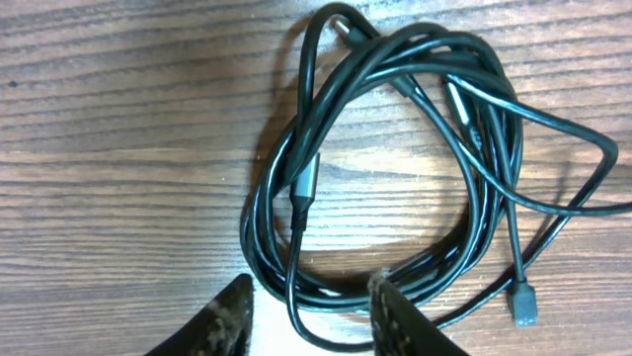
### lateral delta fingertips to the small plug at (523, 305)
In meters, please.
Right: 0.129 meters

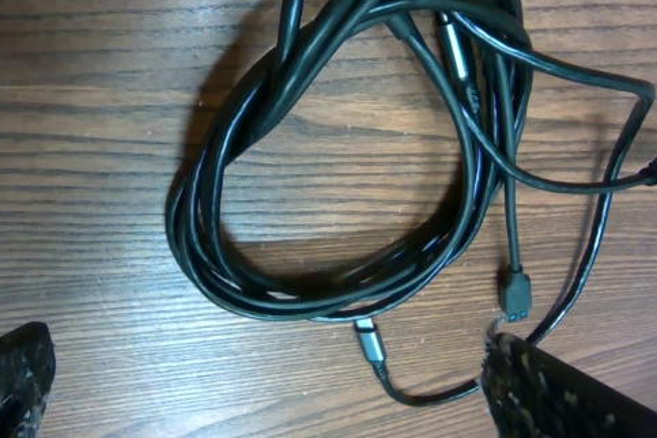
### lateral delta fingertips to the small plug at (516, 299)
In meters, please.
Right: 0.125 meters

